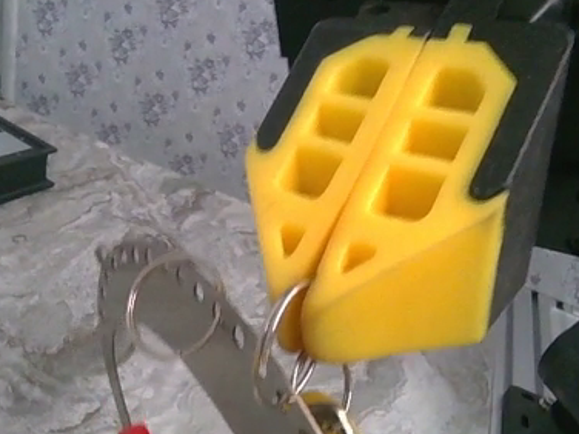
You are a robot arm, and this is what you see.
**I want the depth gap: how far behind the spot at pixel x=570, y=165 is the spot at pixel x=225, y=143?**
25 inches

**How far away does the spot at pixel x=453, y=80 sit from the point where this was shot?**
5 inches

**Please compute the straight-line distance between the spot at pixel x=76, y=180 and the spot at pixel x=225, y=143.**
8 inches

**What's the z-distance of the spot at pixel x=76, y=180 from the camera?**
25 inches

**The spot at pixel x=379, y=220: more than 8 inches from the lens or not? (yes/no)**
no

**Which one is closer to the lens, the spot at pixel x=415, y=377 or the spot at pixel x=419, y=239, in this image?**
the spot at pixel x=419, y=239

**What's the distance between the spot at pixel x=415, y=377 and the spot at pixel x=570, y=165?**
16 inches

